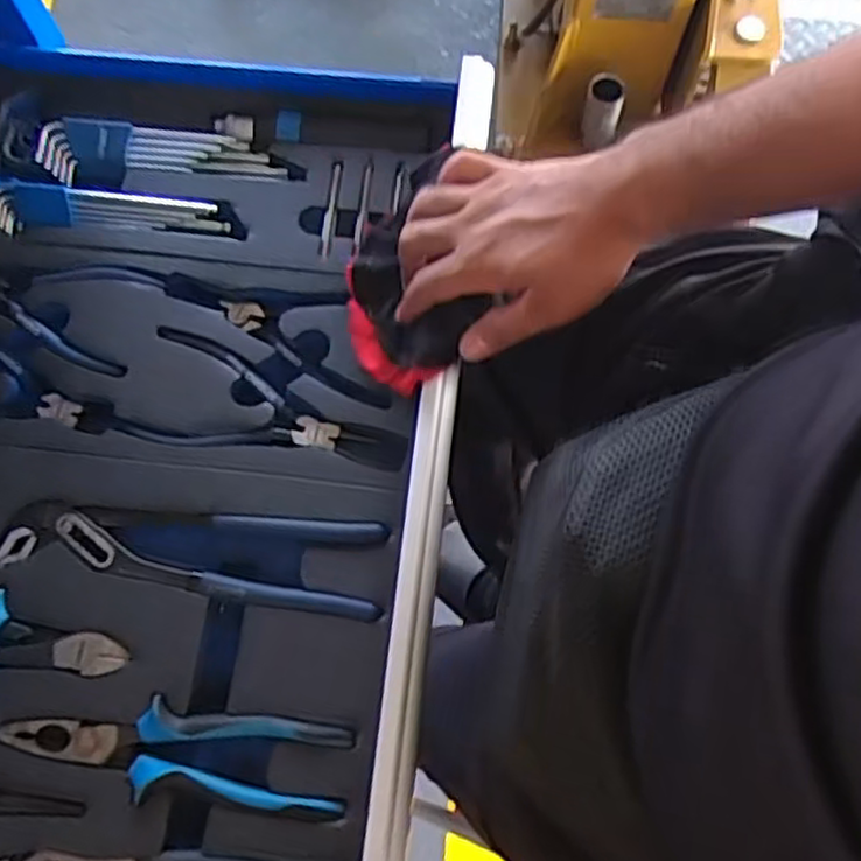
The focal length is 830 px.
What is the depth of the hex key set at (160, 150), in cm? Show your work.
Edge pixels: (34, 158), (282, 159)
True span parallel to the image plane ≈ 18.0 cm
Apparent span = sqrt((282 - 34)^2 + (159 - 158)^2) = 248 px
Distance = focal length * true span / apparent span = 830 * 18.0 / 248 = 60.2 cm
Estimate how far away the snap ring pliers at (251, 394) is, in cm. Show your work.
Edge pixels: (129, 431), (407, 445)
True span parallel to the image plane ≈ 18.2 cm
Apparent span = sqrt((407 - 129)^2 + (445 - 431)^2) = 278 px
Distance = focal length * true span / apparent span = 830 * 18.2 / 278 = 54.3 cm
